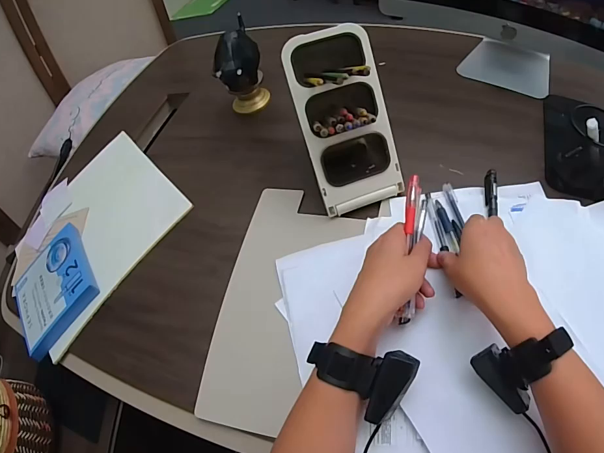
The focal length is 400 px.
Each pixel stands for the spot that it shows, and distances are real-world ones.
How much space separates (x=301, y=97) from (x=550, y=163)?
0.368 m

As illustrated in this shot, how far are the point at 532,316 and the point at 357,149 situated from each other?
354 millimetres

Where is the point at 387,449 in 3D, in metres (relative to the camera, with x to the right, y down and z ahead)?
(0.075, 0.222, 0.348)

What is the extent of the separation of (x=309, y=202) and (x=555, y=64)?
57.2cm

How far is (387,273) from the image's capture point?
35.7 cm

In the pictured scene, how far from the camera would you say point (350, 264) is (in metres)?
0.460

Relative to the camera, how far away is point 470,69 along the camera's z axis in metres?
0.660

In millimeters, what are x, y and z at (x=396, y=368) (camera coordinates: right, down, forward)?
(80, 124, 329)

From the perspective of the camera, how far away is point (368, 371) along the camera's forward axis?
0.343 metres

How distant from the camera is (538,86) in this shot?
1.991 feet

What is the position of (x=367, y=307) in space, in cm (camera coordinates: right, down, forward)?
(5.7, 7.0, 34.1)

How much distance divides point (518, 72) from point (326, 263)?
1.722 feet

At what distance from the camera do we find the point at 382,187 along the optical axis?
50.3 cm

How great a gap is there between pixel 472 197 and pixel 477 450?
1.030 feet

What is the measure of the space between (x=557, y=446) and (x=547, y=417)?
0.095 feet

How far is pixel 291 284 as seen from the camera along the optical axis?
47.3 cm

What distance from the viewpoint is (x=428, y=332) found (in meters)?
0.399

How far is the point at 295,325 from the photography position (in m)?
0.447
